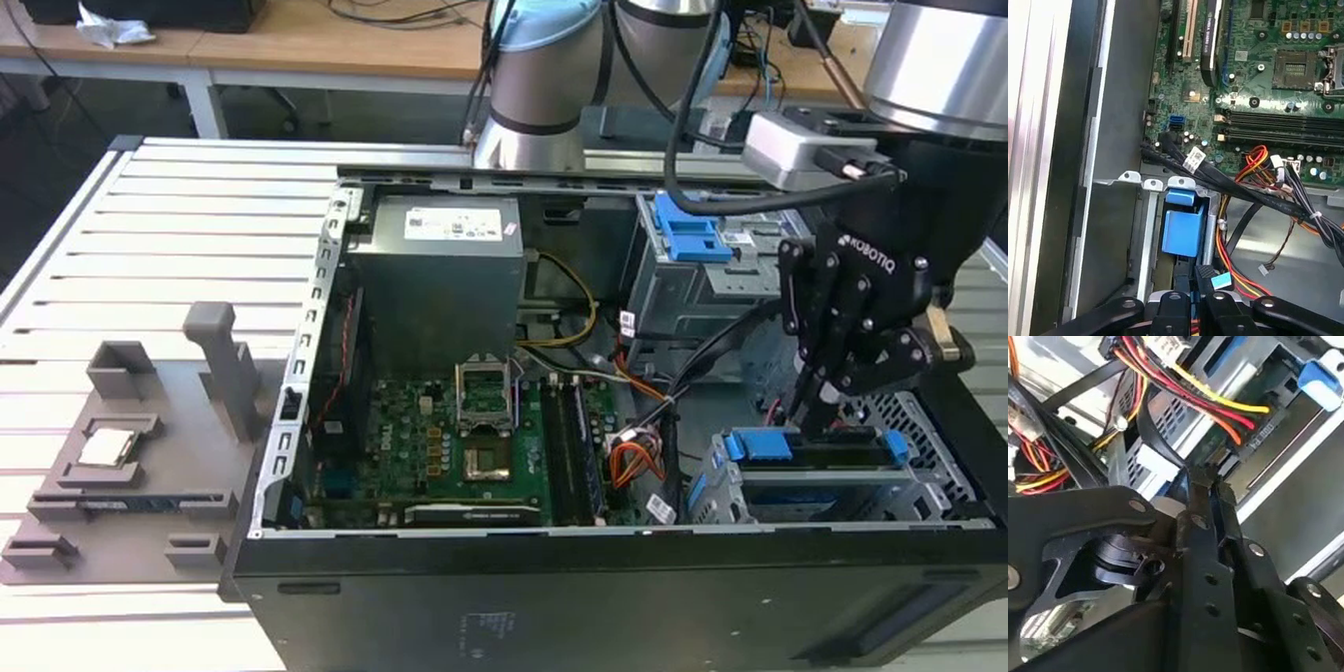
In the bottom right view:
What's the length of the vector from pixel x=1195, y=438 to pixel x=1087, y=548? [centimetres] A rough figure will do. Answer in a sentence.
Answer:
The distance separating pixel x=1195, y=438 and pixel x=1087, y=548 is roughly 8 cm.
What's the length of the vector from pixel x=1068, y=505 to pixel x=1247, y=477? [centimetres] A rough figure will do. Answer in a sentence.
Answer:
The distance separating pixel x=1068, y=505 and pixel x=1247, y=477 is roughly 10 cm.
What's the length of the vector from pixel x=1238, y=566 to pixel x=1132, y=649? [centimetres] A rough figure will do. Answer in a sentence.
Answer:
The distance separating pixel x=1238, y=566 and pixel x=1132, y=649 is roughly 5 cm.
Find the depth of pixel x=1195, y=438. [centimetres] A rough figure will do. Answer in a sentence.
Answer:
Seen from the camera, pixel x=1195, y=438 lies at a depth of 17 cm.
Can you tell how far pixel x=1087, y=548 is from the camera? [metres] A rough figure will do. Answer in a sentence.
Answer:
The camera sees pixel x=1087, y=548 at a depth of 0.10 m.
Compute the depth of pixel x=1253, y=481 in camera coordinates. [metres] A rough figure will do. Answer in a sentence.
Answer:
The depth of pixel x=1253, y=481 is 0.18 m.
